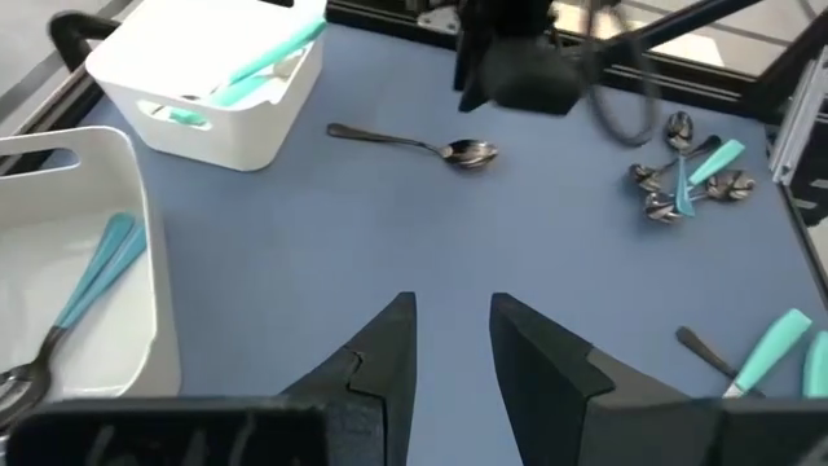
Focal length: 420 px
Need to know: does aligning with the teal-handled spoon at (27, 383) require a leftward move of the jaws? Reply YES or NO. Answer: YES
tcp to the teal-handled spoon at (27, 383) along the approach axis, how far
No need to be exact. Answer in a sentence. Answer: The remaining forward travel before the fingers are even with the teal-handled spoon at (27, 383) is 0.11 m.
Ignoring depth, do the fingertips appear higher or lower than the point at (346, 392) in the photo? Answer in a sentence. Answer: In the photo, the fingertips appear higher than the point at (346, 392).
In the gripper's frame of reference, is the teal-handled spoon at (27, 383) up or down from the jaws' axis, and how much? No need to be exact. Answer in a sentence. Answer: The gripper's vertical error to the teal-handled spoon at (27, 383), expressed in its own frame, is 0.12 m down.
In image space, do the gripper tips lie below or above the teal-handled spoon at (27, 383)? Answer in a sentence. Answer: The gripper tips appear above the teal-handled spoon at (27, 383) in the image.
